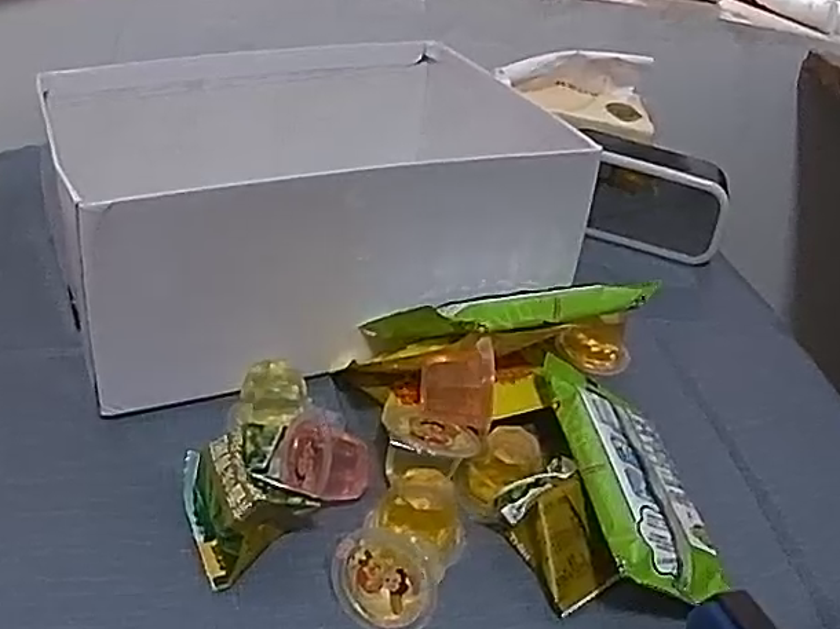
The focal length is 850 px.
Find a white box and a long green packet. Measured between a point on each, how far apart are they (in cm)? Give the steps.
White box: pixel (236, 205), depth ~ 37.8 cm
Long green packet: pixel (565, 304), depth ~ 41.9 cm
Gap in the image plane ~ 16.7 cm
Depth gap = 41.9 - 37.8 = 4.1 cm
Straight-line distance = sqrt(gap in the image plane**2 + depth gap**2) = sqrt(16.7**2 + 4.1**2) = 17.2 cm
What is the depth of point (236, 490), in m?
0.350
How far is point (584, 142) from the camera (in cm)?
45.7
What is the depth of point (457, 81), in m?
0.569
